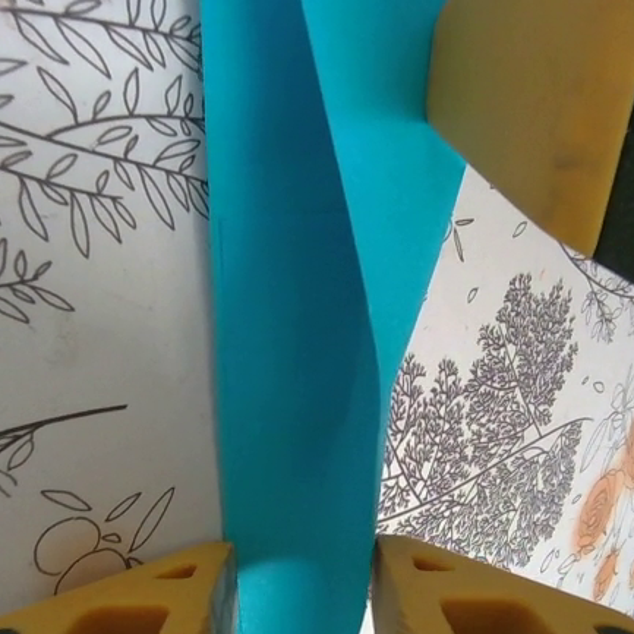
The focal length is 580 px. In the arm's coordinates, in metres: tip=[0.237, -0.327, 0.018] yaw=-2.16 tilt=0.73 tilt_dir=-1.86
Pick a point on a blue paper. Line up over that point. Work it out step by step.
Blue paper: at (336, 182)
Going straight down, the gripper lands at: (284, 552)
Error right in the picture ≈ 0.008 m
Error up in the picture ≈ 0.060 m
Picture right, in the arm's axes = (cos(yaw), sin(yaw)) = (cos(-2.16), sin(-2.16)) = (-0.556, -0.831)
Picture up, in the arm's axes = (-sin(yaw), cos(yaw)) = (0.831, -0.556)
Move = error right * picture right + error up * picture up = 0.008 * (-0.556, -0.831) + 0.060 * (0.831, -0.556) = (0.045, -0.040) m
Goal = tip + move = (0.237, -0.327) + (0.045, -0.040) = (0.282, -0.367) m
Distance to move = sqrt(0.045^2 + (-0.040)^2) = 0.060 m
Already lined up (within 0.02 m)? 0.060 >= 0.02, so no
